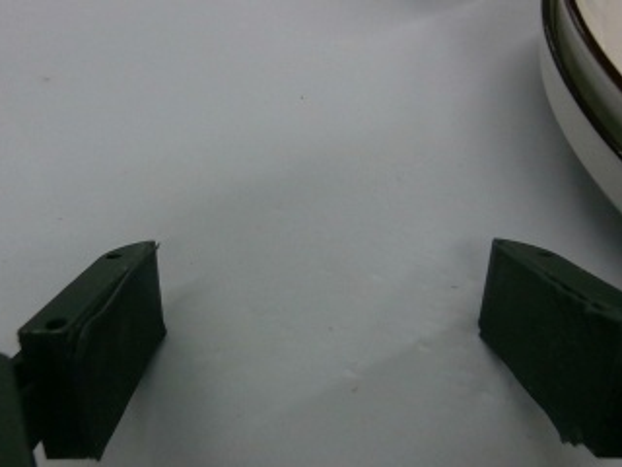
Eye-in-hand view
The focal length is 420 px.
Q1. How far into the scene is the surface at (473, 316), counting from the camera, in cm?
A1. 10.6

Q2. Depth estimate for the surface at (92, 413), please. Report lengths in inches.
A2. 2.4

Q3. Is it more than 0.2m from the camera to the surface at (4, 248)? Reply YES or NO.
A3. NO.

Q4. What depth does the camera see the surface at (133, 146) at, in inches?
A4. 5.1

